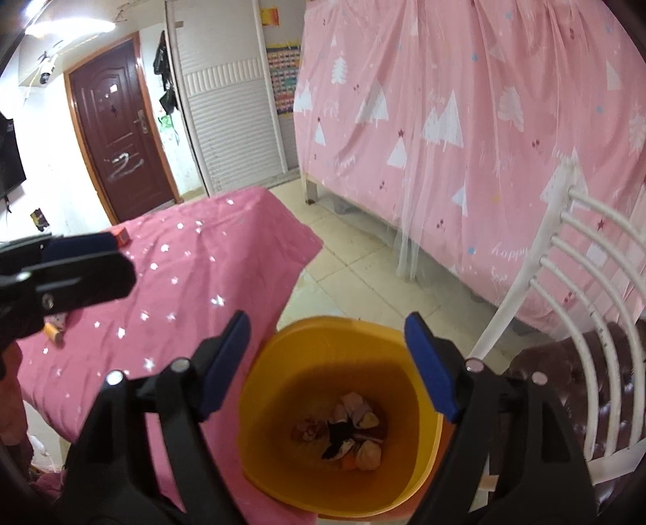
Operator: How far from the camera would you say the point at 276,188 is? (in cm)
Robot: approximately 219.5 centimeters
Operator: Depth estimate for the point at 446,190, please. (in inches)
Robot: approximately 32.8 inches
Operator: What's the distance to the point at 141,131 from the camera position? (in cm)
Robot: approximately 173.5 centimeters
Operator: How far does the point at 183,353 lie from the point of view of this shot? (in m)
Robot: approximately 0.158 meters
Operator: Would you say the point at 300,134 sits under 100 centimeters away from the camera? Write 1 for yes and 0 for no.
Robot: 0
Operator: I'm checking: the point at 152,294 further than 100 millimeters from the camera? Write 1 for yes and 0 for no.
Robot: 1
